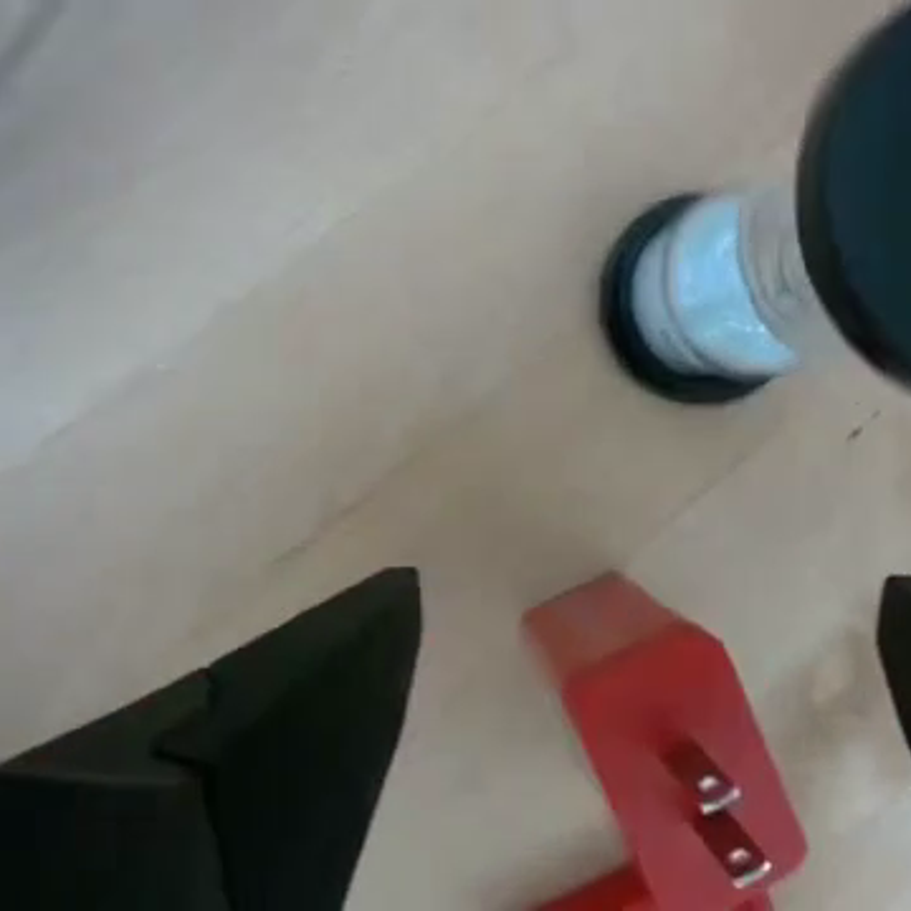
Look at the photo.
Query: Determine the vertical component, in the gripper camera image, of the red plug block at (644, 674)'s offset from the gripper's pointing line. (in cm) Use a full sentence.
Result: Seen from the wrist camera, the red plug block at (644, 674) sits off the gripper axis vertically, at 1.9 cm down.
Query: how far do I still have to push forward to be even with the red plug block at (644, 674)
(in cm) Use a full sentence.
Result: For the fingertips to be even with the red plug block at (644, 674), the arm must advance 1.3 cm.
